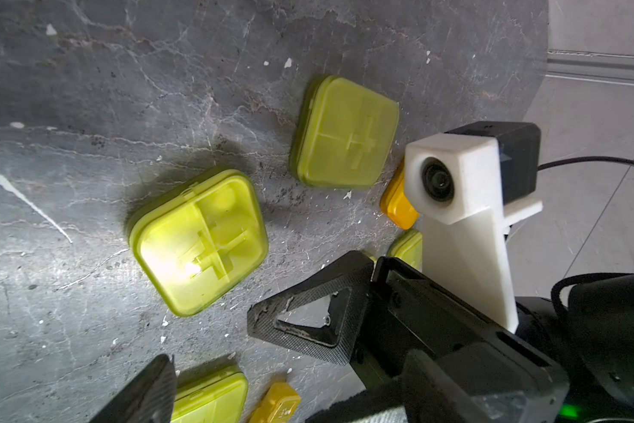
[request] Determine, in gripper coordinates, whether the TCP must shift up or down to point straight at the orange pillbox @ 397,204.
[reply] Move the gripper down.
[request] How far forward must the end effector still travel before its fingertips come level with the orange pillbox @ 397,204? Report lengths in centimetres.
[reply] 21.3 cm or so.
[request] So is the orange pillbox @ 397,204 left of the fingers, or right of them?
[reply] Should be right.
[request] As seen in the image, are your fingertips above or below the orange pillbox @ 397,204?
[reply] In the image, the fingertips are below the orange pillbox @ 397,204.
